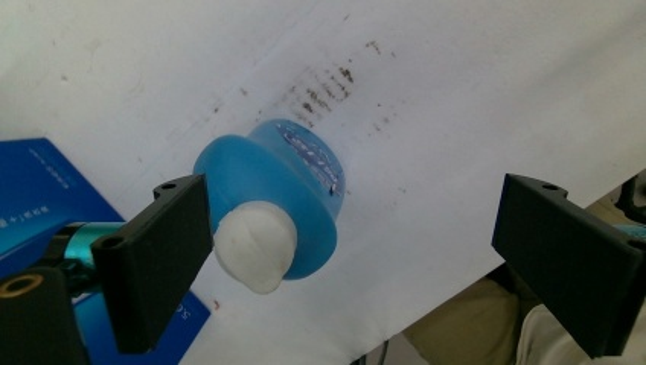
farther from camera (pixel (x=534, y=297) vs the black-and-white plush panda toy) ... not in frame
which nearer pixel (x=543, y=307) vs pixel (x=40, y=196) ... pixel (x=40, y=196)
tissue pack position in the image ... not in this picture
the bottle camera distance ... 147 mm
